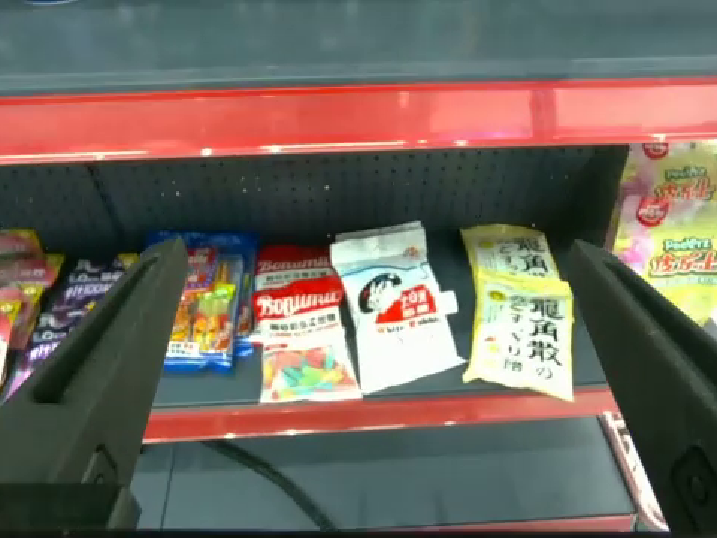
Question: The spot at x=525, y=248 or the spot at x=265, y=328, farther from camera?
Answer: the spot at x=525, y=248

Question: How far does the spot at x=250, y=443 lie from the point of view of this shot? Measure in cm.
Answer: 95.0 cm

Question: What distance is the spot at x=178, y=357 from the camera at? Measure in cm.
Answer: 60.9 cm

